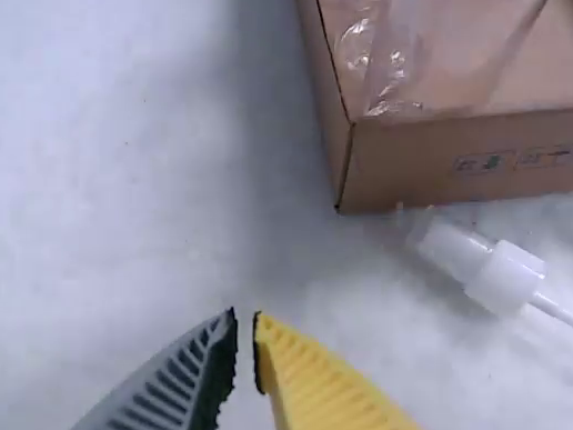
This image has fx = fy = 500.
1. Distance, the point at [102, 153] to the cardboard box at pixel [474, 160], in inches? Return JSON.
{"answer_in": 5.4}
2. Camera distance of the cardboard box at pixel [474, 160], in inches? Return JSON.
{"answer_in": 6.6}
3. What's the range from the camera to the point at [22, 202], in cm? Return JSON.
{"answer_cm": 18.6}
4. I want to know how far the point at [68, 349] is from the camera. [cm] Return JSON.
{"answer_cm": 16.2}
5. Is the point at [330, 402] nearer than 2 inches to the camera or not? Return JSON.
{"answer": false}
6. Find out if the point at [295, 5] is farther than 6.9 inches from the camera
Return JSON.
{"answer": true}
